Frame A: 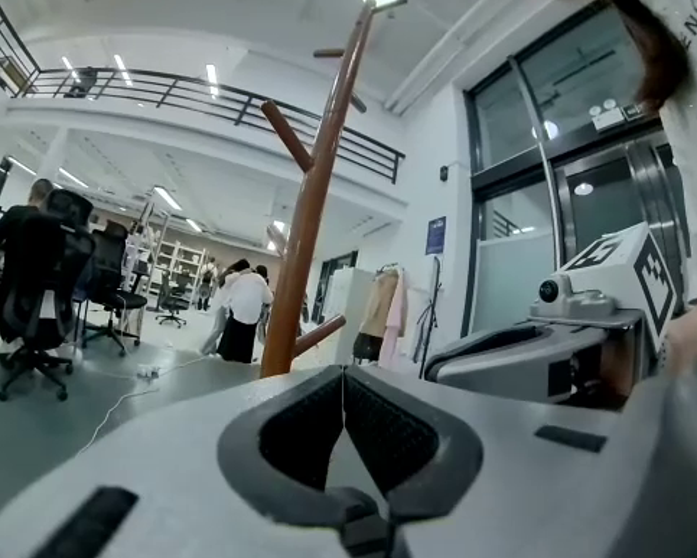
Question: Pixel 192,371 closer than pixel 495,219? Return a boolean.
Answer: true

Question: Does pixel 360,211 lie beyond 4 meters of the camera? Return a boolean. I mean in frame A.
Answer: false

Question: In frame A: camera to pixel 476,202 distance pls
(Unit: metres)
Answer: It's 2.35 meters away.

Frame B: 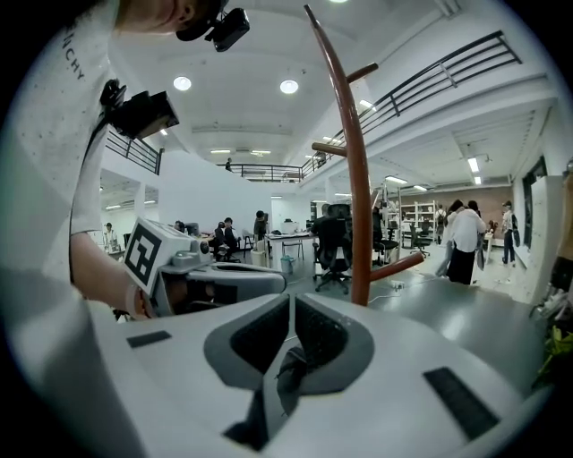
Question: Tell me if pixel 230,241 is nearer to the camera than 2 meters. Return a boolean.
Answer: false

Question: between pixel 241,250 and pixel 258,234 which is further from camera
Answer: Looks like pixel 241,250.

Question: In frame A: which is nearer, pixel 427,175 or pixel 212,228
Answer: The closer one is pixel 427,175.

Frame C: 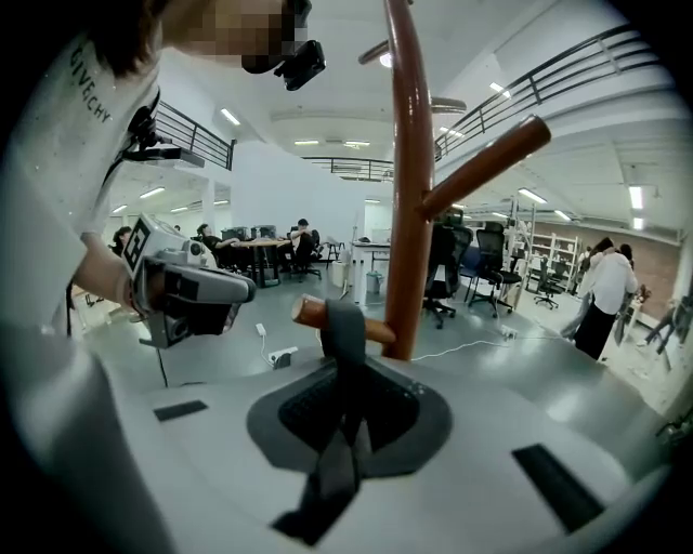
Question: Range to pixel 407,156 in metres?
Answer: Roughly 0.12 meters from the viewpoint.

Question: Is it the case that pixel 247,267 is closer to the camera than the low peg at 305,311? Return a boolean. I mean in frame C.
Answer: false

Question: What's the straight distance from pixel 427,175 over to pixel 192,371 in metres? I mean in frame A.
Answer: That's roughly 3.70 meters.

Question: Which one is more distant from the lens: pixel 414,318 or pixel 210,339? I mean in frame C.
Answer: Pixel 210,339 is the more distant one.

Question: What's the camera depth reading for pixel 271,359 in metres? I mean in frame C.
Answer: The depth is 1.13 meters.

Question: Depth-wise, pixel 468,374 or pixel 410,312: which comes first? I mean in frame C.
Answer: Pixel 410,312.

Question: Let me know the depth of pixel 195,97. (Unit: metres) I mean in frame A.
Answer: Its depth is about 2.10 meters.

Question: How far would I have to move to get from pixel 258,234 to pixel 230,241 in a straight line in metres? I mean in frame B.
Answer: Roughly 0.83 meters.

